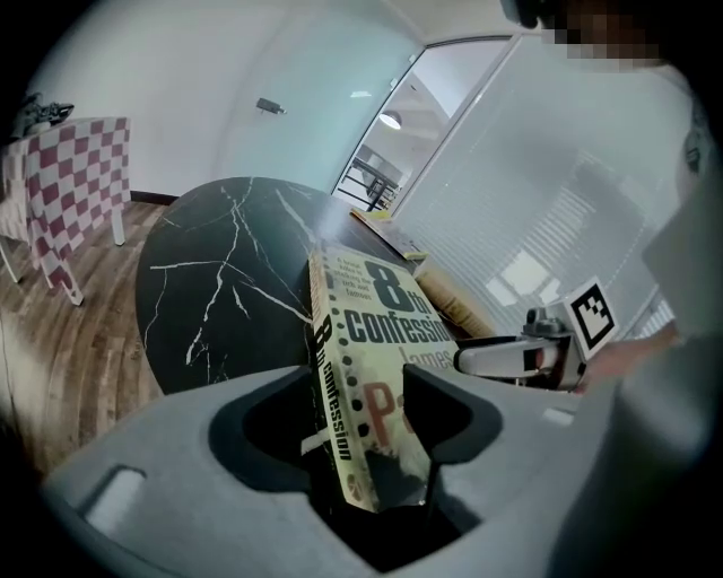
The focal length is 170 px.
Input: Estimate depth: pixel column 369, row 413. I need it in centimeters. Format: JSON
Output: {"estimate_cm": 10.0}
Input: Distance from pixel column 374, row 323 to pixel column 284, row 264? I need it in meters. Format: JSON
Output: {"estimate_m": 0.127}
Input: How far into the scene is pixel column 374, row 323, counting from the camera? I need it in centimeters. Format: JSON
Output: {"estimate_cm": 14.8}
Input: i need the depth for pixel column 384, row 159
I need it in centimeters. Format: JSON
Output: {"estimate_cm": 259.6}
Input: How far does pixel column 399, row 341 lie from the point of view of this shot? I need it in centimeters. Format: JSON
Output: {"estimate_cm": 14.9}
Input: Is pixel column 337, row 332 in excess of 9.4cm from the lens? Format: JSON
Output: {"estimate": true}
